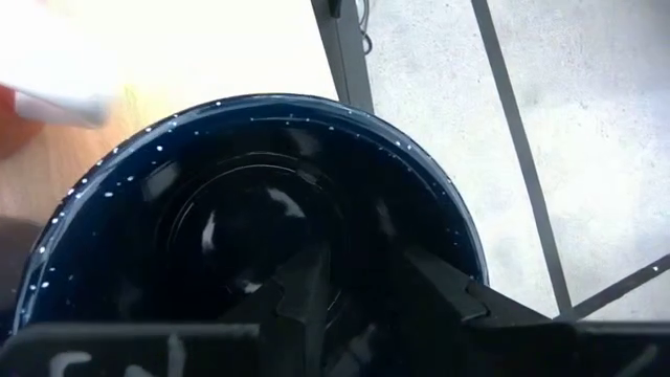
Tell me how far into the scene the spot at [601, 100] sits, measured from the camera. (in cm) 148.2 cm or so.
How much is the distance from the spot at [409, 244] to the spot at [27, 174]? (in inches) Straight line: 5.9 in.
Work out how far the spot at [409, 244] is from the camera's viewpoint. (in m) The depth is 0.107 m.
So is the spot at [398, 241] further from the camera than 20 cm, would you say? no
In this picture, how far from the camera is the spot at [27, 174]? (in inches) Looks like 5.3 in.
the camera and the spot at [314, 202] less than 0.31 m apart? yes
